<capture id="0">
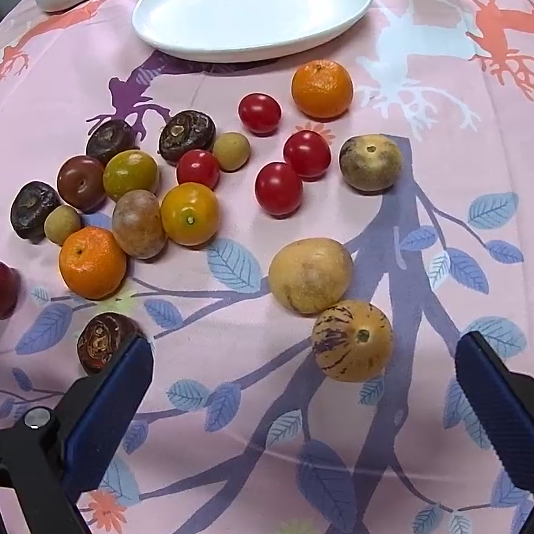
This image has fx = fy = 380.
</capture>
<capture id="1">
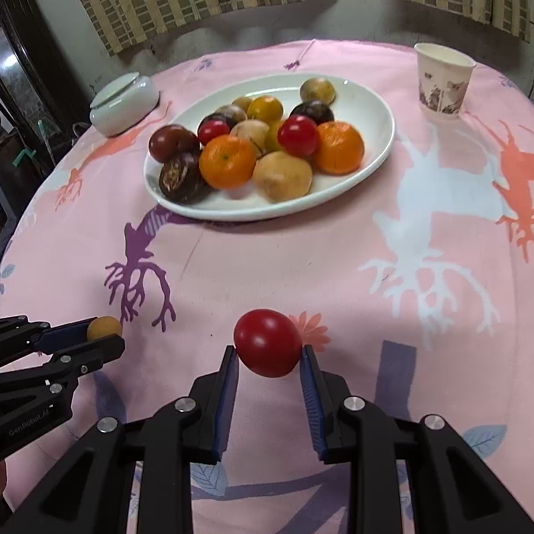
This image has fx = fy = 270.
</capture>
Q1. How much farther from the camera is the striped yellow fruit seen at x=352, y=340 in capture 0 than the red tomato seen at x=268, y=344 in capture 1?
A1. 2.5 in

